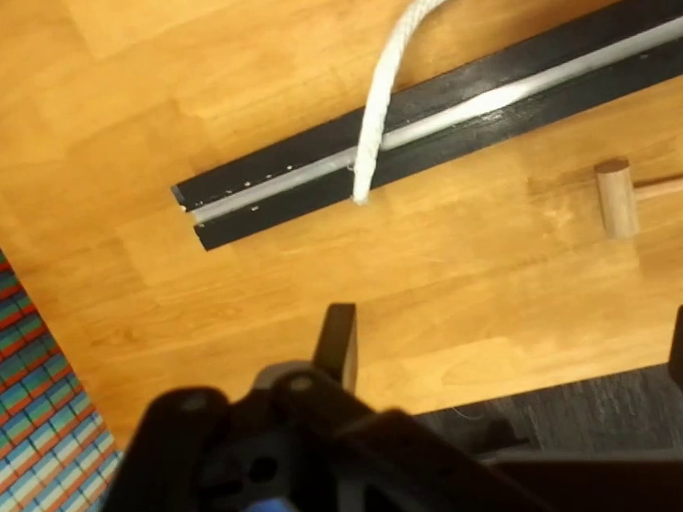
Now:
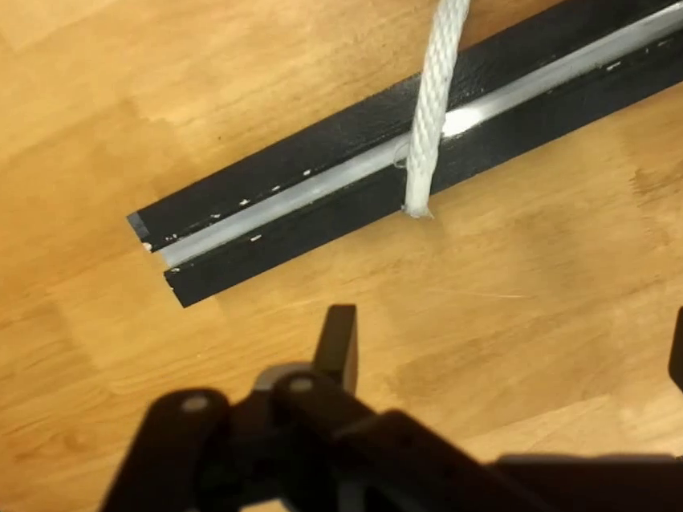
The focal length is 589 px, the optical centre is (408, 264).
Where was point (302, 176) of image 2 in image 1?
[287, 169]
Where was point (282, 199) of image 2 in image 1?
[273, 183]
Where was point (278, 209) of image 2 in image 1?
[270, 189]
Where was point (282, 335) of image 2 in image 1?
[275, 273]
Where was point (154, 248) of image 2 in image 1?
[187, 209]
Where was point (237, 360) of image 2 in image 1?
[245, 289]
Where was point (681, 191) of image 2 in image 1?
[561, 195]
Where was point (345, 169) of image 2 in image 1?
[316, 166]
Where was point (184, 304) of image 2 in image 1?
[207, 249]
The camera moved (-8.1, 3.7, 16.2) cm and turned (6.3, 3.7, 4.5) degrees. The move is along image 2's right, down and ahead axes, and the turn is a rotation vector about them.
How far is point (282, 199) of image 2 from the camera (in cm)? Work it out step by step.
Same point in image 1: (273, 183)
Lens distortion: small
Corrected for the turn = (273, 183) rotated by (-6.3, -3.7, -4.5) degrees = (230, 260)
Disparity in y = 260 - 199 = 61 px
Pixels from centre = 260 - 264 = -4 px
Depth = (focal length * move down - pixels from centre * move ahead) / disparity = (589 * 3.7 - (-4) * 16.2) / 61 = (2179.3 - (-64.8)) / 61 = 2244.1 / 61 = 36.8 cm
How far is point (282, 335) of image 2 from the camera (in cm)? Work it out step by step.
Same point in image 1: (275, 273)
Lens distortion: small
Corrected for the turn = (275, 273) rotated by (-6.3, -3.7, -4.5) degrees = (237, 351)
Disparity in x = 237 - 282 = -45 px
Pixels from centre = 237 - 408 = -171 px
Depth = (focal length * move right - pixels from centre * move ahead) / disparity = (589 * (-8.1) - (-171) * 16.2) / (-45) = (-4770.9 - (-2770.2)) / (-45) = -2000.7 / (-45) = 44.5 cm
